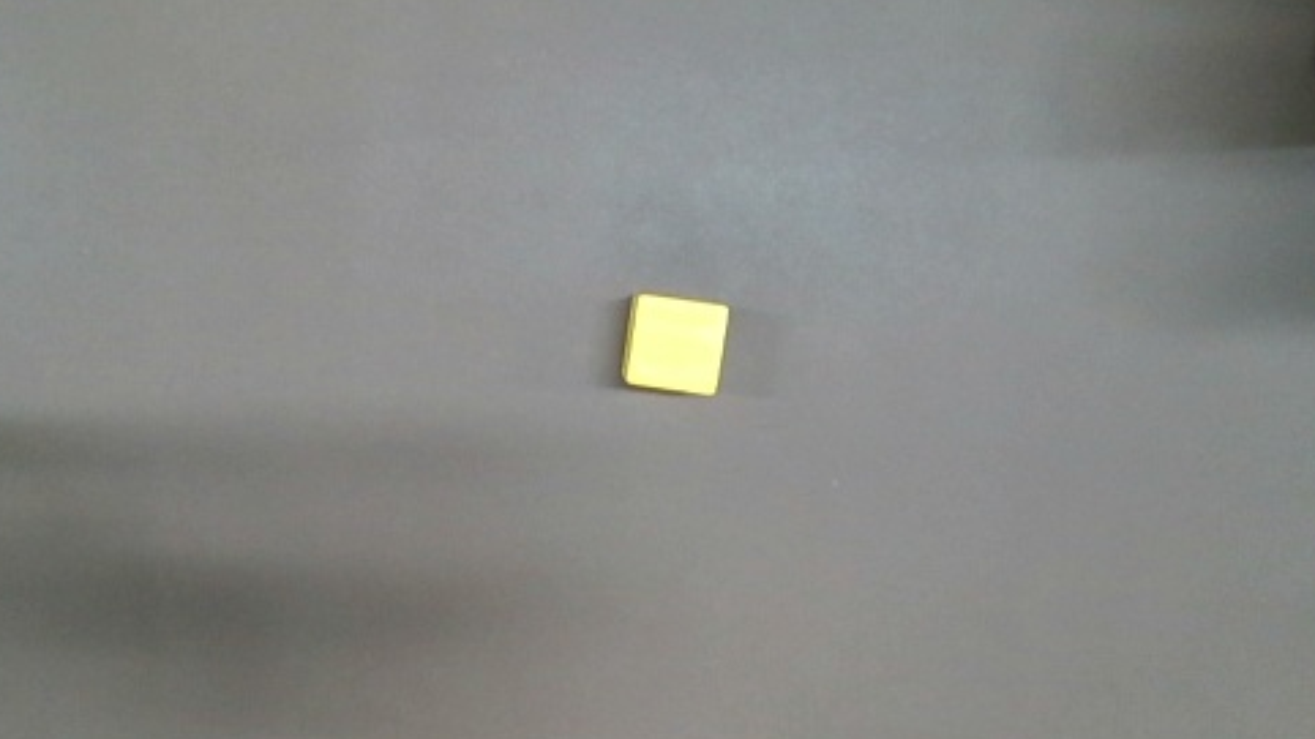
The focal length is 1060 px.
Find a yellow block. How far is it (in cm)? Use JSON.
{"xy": [675, 336], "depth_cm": 57.6}
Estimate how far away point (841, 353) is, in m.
0.621
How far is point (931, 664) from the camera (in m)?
0.656
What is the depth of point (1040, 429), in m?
0.629
